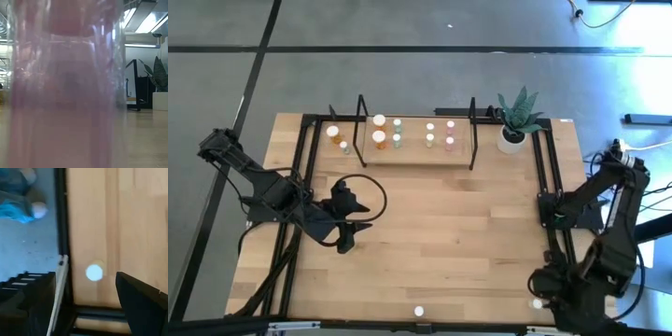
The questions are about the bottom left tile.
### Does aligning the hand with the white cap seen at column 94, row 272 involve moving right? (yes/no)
Yes.

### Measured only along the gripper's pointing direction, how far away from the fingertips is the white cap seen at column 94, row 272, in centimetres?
Approx. 11.5 centimetres.

